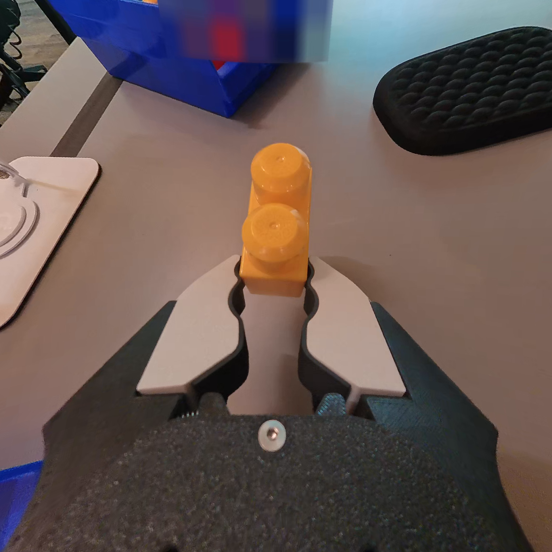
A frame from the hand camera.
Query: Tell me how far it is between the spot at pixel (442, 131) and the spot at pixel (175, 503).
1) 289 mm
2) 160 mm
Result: 1
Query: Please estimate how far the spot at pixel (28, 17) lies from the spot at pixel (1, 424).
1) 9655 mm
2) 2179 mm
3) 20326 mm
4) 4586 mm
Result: 4
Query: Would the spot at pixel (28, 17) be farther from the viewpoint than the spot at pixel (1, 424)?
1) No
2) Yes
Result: 2
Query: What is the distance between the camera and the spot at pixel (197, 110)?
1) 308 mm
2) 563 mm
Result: 1
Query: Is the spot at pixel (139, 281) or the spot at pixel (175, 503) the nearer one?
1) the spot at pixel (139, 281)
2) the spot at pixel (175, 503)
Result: 2
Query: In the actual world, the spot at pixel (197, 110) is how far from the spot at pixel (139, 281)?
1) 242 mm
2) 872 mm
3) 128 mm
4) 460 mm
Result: 1
